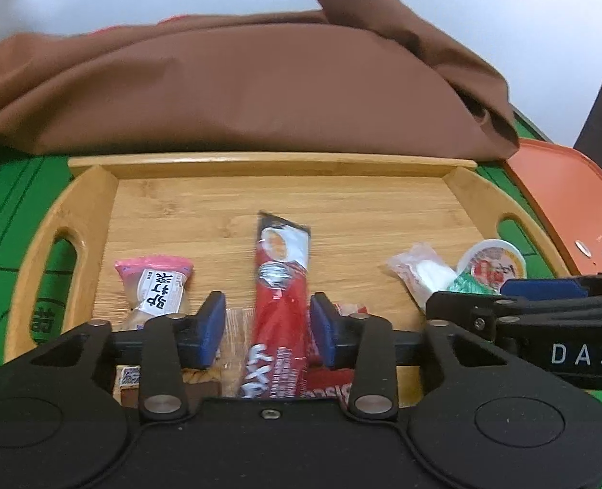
What's the camera's distance to the spot at (x=553, y=230)? Answer: It's 31.7 centimetres away.
Camera-to-spot at (x=16, y=419) range? Answer: 4.4 centimetres or so.
Looking at this photo, what's the depth of the spot at (x=178, y=320)? Answer: Estimated at 10.0 centimetres.
